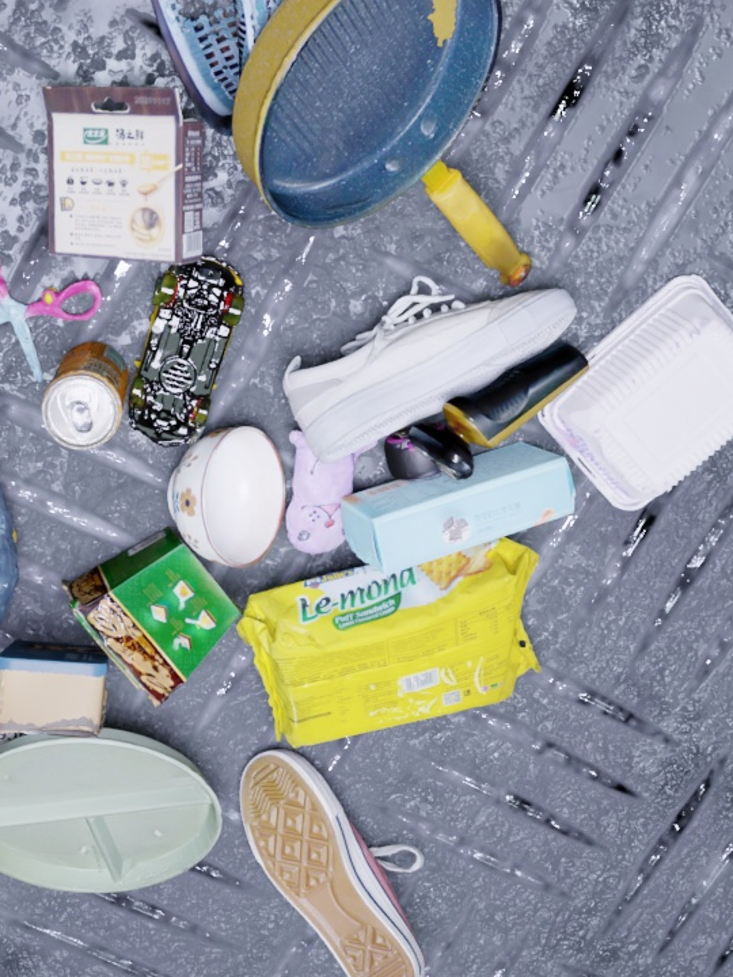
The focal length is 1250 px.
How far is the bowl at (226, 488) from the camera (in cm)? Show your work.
Opposite edges: (233, 426), (233, 567)
Actual size ≈ 11.4 cm
Size in pixels = 567 − 426 = 141 px
Depth = focal length × actual size / size in pixels = 1250 × 11.4 / 141 = 101.1 cm
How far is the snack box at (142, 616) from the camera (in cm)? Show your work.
Opposite edges: (100, 562), (190, 674)
Actual size ≈ 11.9 cm
Size in pixels = √((190 − 100)² + (674 − 562)²) = 144 px
Depth = focal length × actual size / size in pixels = 1250 × 11.9 / 144 = 103.3 cm
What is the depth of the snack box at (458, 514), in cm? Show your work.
Opposite edges: (346, 541), (570, 469)
Actual size ≈ 19.1 cm
Size in pixels = √((570 − 346)² + (541 − 469)²) = 235 px
Depth = focal length × actual size / size in pixels = 1250 × 19.1 / 235 = 101.6 cm
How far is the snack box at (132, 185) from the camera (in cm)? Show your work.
Opposite edges: (124, 86), (125, 261)
Actual size ≈ 13.1 cm
Size in pixels = √((125 − 124)² + (261 − 86)²) = 175 px
Depth = focal length × actual size / size in pixels = 1250 × 13.1 / 175 = 93.6 cm
